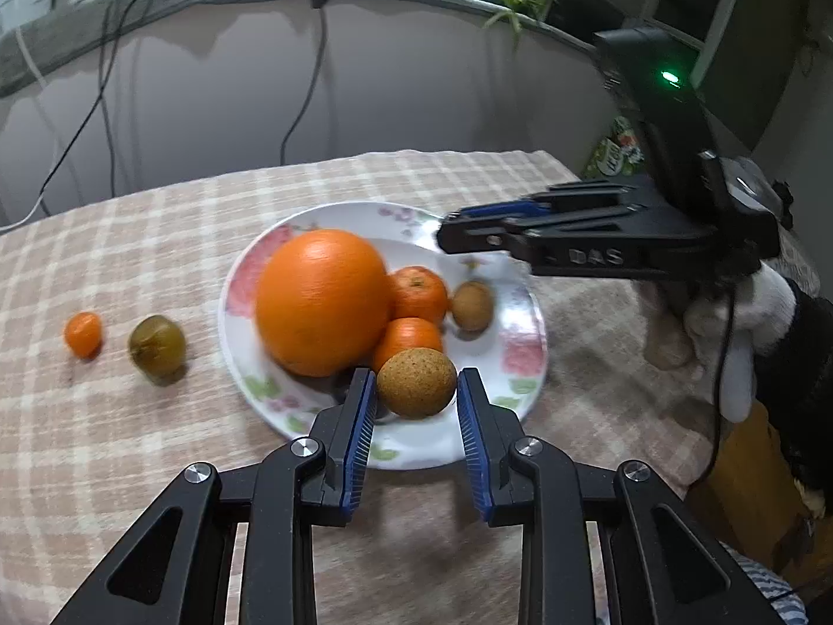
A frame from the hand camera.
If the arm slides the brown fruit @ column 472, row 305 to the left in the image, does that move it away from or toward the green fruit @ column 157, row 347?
toward
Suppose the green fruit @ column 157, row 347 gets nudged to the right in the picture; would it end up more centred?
yes
